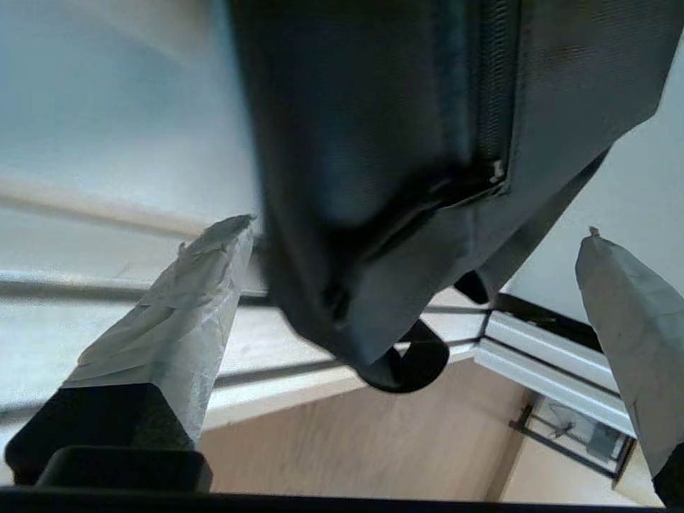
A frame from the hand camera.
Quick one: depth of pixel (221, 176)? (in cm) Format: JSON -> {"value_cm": 20.2}
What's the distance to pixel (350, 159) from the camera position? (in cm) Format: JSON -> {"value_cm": 15.8}
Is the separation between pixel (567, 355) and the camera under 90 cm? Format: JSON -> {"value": true}
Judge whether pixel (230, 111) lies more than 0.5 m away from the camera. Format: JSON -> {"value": false}
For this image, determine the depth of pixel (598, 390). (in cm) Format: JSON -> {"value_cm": 53.7}
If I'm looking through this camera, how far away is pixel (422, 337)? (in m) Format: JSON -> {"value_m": 0.314}
